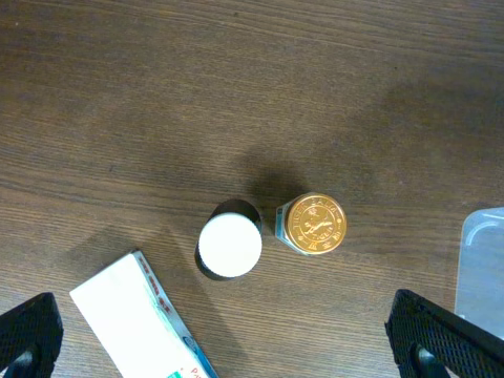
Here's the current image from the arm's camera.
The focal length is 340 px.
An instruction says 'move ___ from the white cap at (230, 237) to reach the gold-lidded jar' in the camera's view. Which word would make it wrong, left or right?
left
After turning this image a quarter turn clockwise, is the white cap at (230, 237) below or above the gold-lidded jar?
above
